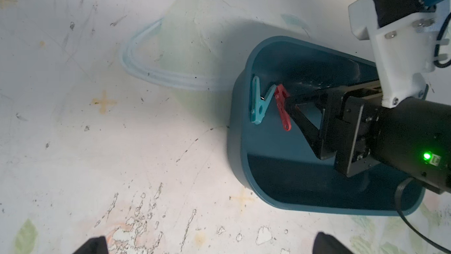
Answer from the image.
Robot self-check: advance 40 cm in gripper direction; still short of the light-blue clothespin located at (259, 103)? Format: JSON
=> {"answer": false}
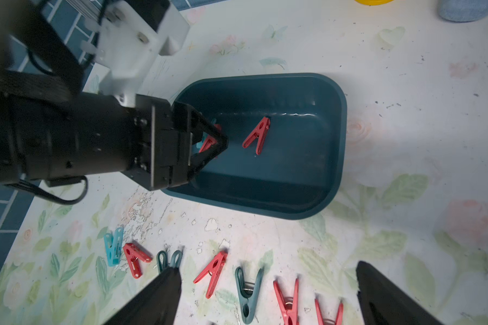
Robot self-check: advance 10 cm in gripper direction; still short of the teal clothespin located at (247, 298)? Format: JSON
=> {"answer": false}
